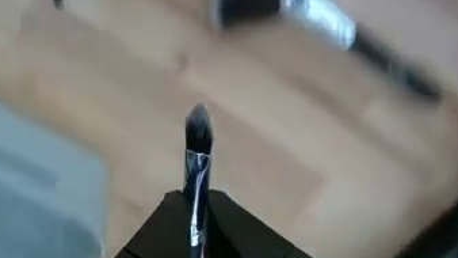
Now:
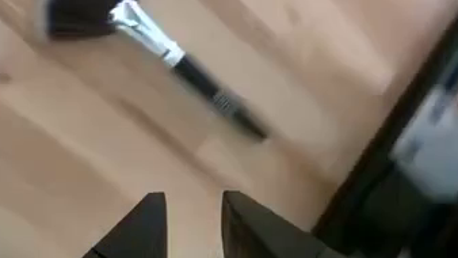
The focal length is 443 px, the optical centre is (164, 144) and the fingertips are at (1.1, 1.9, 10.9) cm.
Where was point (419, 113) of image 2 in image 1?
out of view
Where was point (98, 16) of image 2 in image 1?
out of view
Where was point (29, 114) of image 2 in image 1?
[206, 93]
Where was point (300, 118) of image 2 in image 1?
out of view
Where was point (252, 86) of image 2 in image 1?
[431, 46]
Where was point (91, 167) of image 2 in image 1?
[263, 134]
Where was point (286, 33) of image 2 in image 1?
out of view
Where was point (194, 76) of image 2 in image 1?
[365, 45]
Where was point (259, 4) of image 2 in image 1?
out of view
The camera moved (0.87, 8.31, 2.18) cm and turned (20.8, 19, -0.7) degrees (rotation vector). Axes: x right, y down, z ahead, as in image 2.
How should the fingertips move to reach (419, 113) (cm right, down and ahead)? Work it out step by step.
Same point in image 1: out of view, so can't triangulate
Estimated depth ≈ 28.6 cm
Right of the camera = (x - centre x) · depth / focal length = (419 - 164) · 28.6 / 443 = 16.5 cm
Down from the camera = (y - centre y) · depth / focal length = (113 - 144) · 28.6 / 443 = -2.0 cm
Offset = (right, down, depth) - fingertips = (16.5, -2.0, 28.6) - (1.1, 1.9, 10.9) = (15.4, -3.9, 17.7) cm
Would closing now pinch that exact spot? no
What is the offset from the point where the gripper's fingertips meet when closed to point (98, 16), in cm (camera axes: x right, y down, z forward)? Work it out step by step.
Same point in image 1: out of view, so can't triangulate
Estimated depth ≈ 23.9 cm
Right of the camera = (x - centre x) · depth / focal length = (98 - 164) · 23.9 / 443 = -3.6 cm
Down from the camera = (y - centre y) · depth / focal length = (16 - 144) · 23.9 / 443 = -6.9 cm
Offset = (right, down, depth) - fingertips = (-3.6, -6.9, 23.9) - (1.1, 1.9, 10.9) = (-4.7, -8.8, 13.0) cm
Would closing now pinch that exact spot? no
